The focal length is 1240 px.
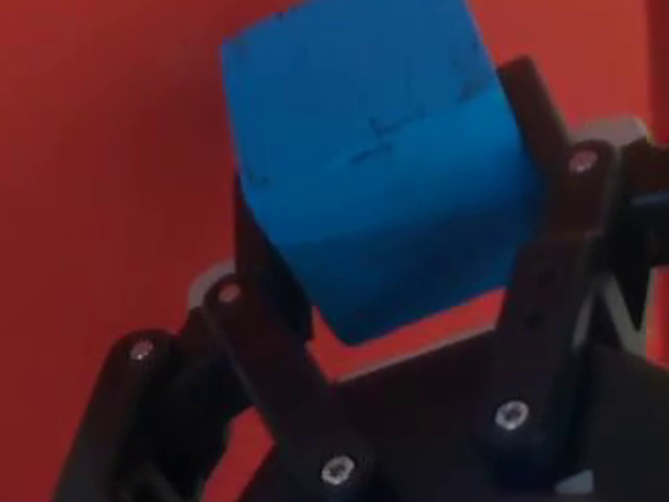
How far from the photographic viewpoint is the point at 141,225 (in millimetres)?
373

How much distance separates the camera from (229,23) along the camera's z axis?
343 mm

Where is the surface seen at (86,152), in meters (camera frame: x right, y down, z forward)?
(-0.072, -0.029, 0.359)

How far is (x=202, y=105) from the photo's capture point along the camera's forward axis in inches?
13.97

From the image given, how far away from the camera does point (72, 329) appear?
39.1cm

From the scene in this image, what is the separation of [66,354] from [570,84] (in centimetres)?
17.6

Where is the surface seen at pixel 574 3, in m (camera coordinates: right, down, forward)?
(0.065, -0.067, 0.352)

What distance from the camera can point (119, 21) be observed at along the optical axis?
340 millimetres

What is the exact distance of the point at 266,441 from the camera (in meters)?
0.422

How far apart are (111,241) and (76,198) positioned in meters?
0.018

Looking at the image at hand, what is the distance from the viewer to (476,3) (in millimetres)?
349

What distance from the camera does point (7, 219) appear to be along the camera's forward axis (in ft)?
1.206

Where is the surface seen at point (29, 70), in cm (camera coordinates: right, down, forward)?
(-8.5, -5.0, 34.4)

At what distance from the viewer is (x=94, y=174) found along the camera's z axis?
0.363 m
